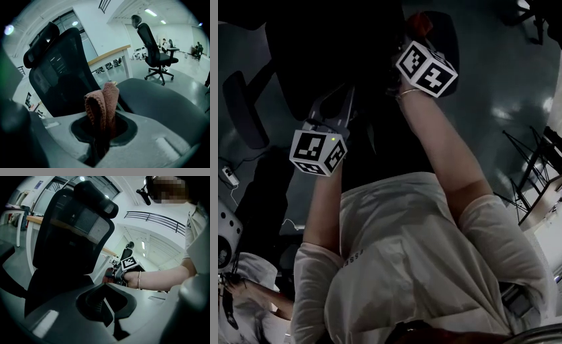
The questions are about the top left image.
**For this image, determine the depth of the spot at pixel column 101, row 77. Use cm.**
198.9

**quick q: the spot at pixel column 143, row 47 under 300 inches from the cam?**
yes

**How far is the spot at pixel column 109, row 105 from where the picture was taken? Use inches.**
3.4

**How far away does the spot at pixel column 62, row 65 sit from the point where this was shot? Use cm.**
20.0

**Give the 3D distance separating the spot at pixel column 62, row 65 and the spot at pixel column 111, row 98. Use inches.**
11.4

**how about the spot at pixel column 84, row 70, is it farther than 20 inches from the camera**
no

